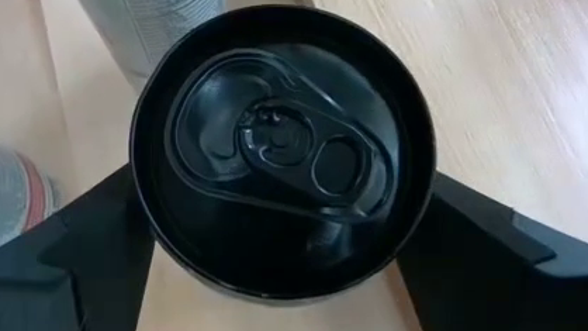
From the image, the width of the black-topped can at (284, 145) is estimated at 5.1 cm.
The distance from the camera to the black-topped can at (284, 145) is 7.5 cm.
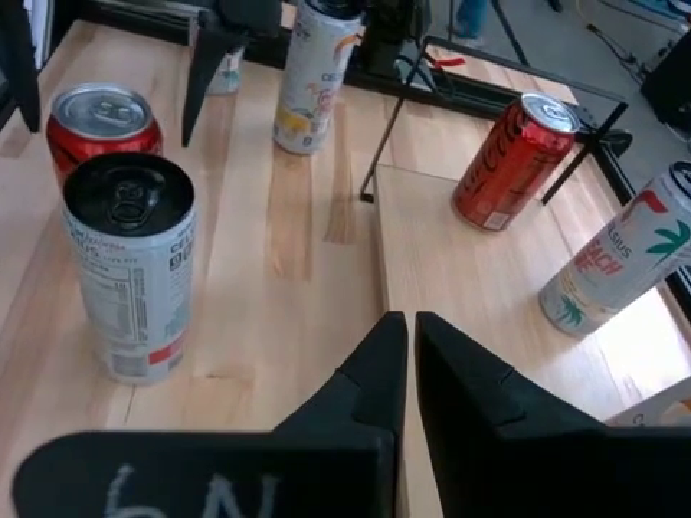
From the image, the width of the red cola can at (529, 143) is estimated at 6.2 cm.
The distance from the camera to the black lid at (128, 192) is 21.5 cm.
